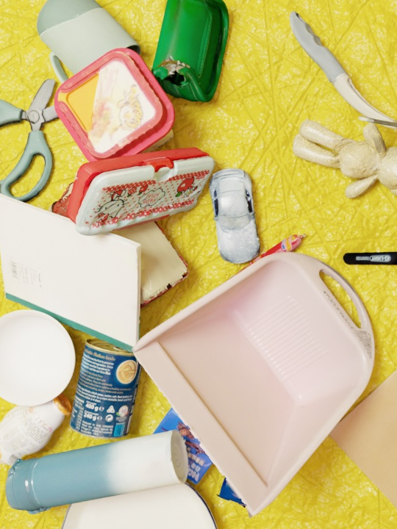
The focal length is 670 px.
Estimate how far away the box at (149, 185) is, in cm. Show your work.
Edges: (67, 199), (210, 176)
True span ≈ 16.7 cm
Span in pixels = √((210 - 67)² + (199 - 176)²) = 145 px
Distance = focal length · true span / span in pixels = 670 · 16.7 / 145 = 77.2 cm
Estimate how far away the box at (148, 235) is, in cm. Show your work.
Edges: (72, 183), (171, 288)
True span ≈ 17.5 cm
Span in pixels = √((171 - 72)² + (288 - 183)²) = 144 px
Distance = focal length · true span / span in pixels = 670 · 17.5 / 144 = 81.4 cm
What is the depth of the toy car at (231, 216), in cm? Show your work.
Edges: (227, 168), (240, 264)
True span ≈ 12.2 cm
Span in pixels = √((240 - 227)² + (264 - 168)²) = 97 px
Distance = focal length · true span / span in pixels = 670 · 12.2 / 97 = 84.3 cm
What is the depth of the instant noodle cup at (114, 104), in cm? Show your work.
Edges: (86, 66), (142, 151)
True span ≈ 12.2 cm
Span in pixels = √((142 - 86)² + (151 - 66)²) = 102 px
Distance = focal length · true span / span in pixels = 670 · 12.2 / 102 = 80.1 cm
